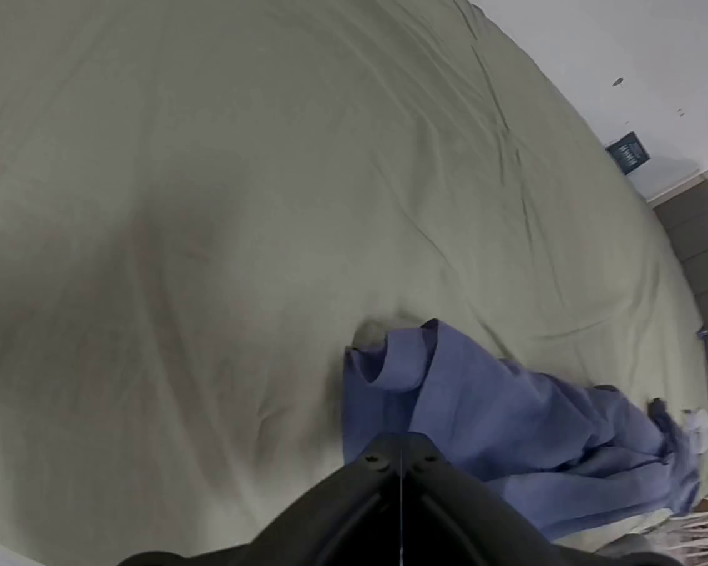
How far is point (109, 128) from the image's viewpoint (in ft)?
0.45

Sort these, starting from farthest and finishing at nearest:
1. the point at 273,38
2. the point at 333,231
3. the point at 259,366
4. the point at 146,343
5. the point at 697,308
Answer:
the point at 697,308 > the point at 273,38 > the point at 333,231 > the point at 259,366 > the point at 146,343

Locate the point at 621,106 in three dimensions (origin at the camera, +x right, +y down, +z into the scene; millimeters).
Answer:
(915, -633, 901)

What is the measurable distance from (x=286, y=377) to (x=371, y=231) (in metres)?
0.10

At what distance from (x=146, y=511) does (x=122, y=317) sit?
71mm

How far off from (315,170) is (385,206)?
1.91 inches

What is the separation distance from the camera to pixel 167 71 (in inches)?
6.47

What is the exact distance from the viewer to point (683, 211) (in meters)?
0.97

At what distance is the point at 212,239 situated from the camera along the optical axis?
150mm

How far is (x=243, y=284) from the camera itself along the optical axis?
15.0 centimetres

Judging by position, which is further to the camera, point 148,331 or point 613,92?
point 613,92

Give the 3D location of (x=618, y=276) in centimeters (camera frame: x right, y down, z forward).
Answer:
(40.6, -1.0, 44.8)

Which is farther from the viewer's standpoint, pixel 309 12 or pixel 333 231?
pixel 309 12

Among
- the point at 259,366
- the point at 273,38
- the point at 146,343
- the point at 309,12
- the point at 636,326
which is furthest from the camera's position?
the point at 636,326

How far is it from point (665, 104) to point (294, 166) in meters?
1.41

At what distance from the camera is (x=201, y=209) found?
0.15m

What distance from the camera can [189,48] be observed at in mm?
178

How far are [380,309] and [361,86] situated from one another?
0.18 meters

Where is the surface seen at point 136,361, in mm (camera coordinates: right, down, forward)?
(-81, 28, 115)

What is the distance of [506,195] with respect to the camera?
0.31 m

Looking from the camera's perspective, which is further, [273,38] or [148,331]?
[273,38]

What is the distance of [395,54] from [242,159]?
22.7 centimetres

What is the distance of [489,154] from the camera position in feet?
1.06
